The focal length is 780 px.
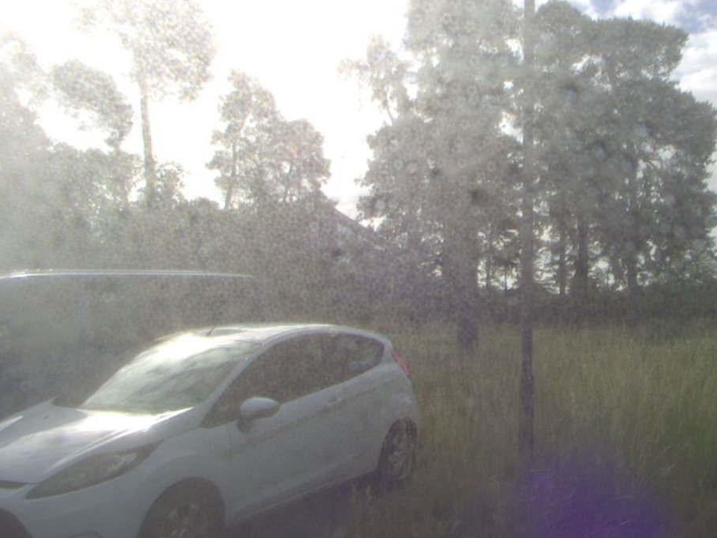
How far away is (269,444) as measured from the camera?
5.40 meters

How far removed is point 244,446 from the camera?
5.21 m

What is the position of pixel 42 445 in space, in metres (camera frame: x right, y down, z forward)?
(-1.85, 1.00, 4.77)

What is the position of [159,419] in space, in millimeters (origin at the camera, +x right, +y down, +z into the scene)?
(-1224, 900, 4954)

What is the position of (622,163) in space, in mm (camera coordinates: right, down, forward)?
(17973, -6936, 52079)

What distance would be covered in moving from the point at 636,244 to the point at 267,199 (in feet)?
107

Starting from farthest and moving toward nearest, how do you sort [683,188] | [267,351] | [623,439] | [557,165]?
1. [557,165]
2. [683,188]
3. [267,351]
4. [623,439]

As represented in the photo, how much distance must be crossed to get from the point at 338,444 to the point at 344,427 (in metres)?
0.14

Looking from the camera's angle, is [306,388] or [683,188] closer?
[306,388]

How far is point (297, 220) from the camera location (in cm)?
6574

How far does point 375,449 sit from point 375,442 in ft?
0.18

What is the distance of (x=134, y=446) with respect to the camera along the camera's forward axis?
15.3ft

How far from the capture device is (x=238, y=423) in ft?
17.2

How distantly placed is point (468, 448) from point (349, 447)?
1.17 metres

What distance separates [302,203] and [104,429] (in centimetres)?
5795

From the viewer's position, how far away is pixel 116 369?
616 centimetres

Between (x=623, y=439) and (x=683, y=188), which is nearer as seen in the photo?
(x=623, y=439)

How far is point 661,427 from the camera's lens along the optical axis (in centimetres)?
498

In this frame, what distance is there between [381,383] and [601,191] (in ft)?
133

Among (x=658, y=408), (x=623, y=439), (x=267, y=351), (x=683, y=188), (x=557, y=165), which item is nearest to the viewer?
(x=623, y=439)

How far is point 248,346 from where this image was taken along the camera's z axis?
5.78m

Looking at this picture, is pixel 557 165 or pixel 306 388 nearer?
pixel 306 388

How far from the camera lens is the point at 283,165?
68387 millimetres
